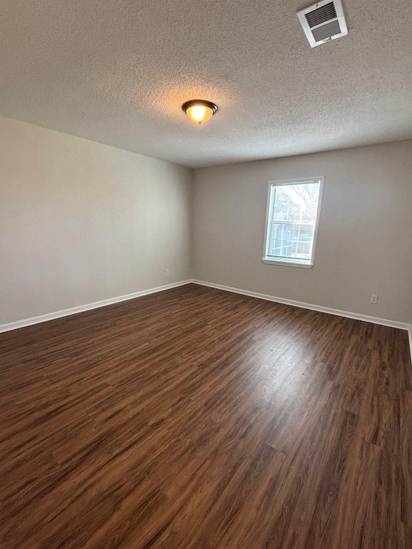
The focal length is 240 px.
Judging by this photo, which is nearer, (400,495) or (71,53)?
(400,495)

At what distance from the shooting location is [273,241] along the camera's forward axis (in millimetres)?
4655

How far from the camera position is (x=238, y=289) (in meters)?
5.16

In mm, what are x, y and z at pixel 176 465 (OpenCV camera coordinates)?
(-178, 1128, 1428)

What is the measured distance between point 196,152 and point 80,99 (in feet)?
6.79

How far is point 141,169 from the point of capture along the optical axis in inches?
174

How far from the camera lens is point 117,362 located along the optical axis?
2.49 m

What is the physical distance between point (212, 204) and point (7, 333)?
4.12 metres

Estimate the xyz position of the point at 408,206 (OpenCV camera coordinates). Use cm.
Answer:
(274, -91, 328)

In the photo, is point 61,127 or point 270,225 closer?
point 61,127

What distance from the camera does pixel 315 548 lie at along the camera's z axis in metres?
1.07

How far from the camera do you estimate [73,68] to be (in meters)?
1.88

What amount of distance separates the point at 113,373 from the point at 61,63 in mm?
2569

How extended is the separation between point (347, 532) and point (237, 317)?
2715 mm

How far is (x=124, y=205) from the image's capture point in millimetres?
4252

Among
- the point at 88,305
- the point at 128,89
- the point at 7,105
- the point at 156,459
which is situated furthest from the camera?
the point at 88,305

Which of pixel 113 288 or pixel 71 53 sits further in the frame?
pixel 113 288

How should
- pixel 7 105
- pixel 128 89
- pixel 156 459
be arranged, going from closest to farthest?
1. pixel 156 459
2. pixel 128 89
3. pixel 7 105

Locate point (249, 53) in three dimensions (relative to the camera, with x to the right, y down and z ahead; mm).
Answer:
(295, -1499, 1655)

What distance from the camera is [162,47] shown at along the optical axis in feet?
5.32

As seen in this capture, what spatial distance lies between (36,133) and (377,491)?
4651 millimetres

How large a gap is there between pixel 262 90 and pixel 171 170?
3152mm

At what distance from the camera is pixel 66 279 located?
144 inches
